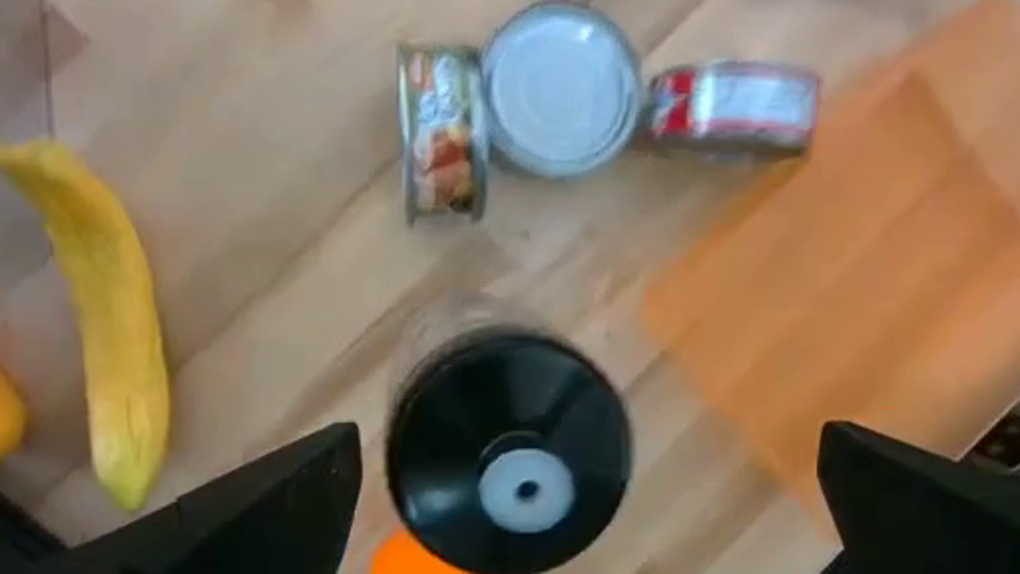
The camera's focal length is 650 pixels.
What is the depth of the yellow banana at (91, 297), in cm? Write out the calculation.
Physical size ≈ 15.8 cm
Edge pixels: (25, 145), (162, 459)
Apparent size = sqrt((162 - 25)^2 + (459 - 145)^2) = 343 px
Distance = focal length * physical size / apparent size = 650 * 15.8 / 343 = 29.9 cm
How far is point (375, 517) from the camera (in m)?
0.371
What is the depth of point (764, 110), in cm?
29.8
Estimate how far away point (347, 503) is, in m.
0.101
